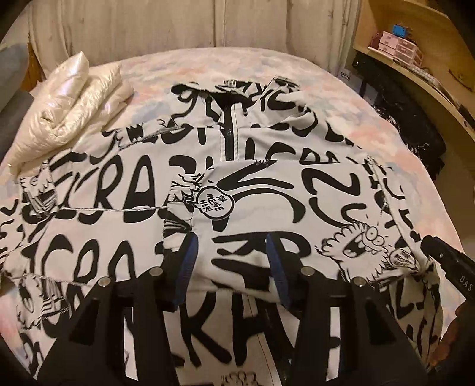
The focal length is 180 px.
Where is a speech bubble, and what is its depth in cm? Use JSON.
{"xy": [213, 202], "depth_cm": 22.6}
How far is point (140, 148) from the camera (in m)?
0.263
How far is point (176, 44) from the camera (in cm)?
94.2
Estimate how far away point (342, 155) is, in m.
0.308
